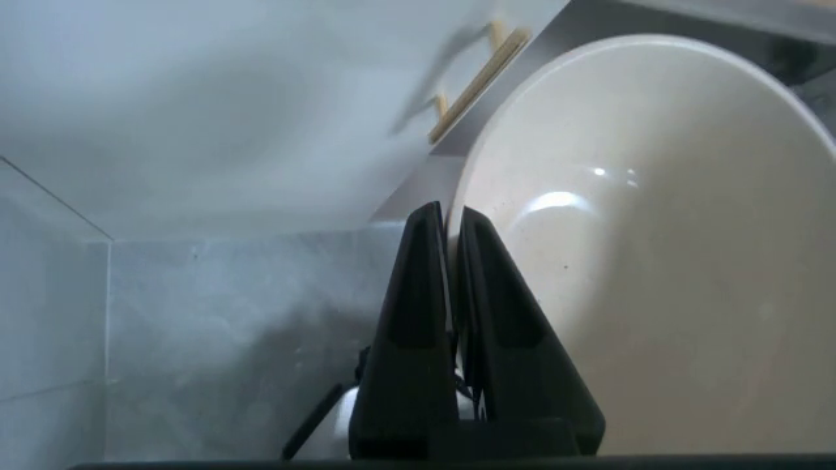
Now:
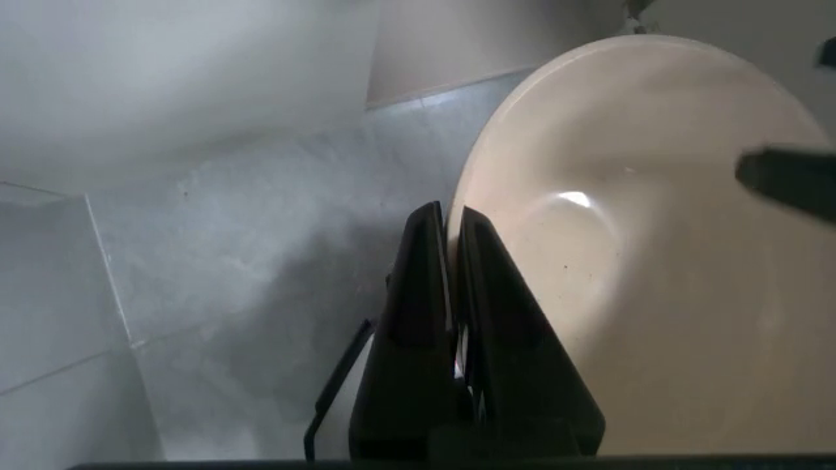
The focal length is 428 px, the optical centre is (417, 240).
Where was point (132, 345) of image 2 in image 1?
[107, 381]
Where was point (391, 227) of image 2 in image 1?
[357, 315]
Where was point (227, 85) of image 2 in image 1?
[292, 196]
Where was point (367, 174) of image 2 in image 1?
[347, 269]
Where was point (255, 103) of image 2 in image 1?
[298, 208]
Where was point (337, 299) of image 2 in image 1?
[301, 370]
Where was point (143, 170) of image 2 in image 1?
[182, 234]
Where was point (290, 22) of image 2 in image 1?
[356, 174]
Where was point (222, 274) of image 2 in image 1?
[208, 331]
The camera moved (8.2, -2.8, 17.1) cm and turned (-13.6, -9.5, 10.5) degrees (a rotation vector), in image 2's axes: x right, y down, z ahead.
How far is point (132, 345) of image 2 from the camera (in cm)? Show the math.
Match in image 1: (107, 381)
Lens distortion: small
With the camera's turn undone = (107, 381) rotated by (13.6, 9.5, -10.5) degrees = (235, 307)
Disparity in x = 235 - 132 = 103 px
Pixels from centre = 235 - 417 = -182 px
Depth = (focal length * move right - pixels from centre * move ahead) / disparity = (428 * 8.2 - (-182) * 17.1) / 103 = (3509.6 - (-3112.2)) / 103 = 6621.8 / 103 = 64.3 cm
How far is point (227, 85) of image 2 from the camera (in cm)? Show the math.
Match in image 1: (292, 196)
Lens distortion: small
With the camera's turn undone = (292, 196) rotated by (13.6, 9.5, -10.5) degrees = (347, 111)
Disparity in x = 347 - 227 = 120 px
Pixels from centre = 347 - 417 = -70 px
Depth = (focal length * move right - pixels from centre * move ahead) / disparity = (428 * 8.2 - (-70) * 17.1) / 120 = (3509.6 - (-1197)) / 120 = 4706.6 / 120 = 39.2 cm
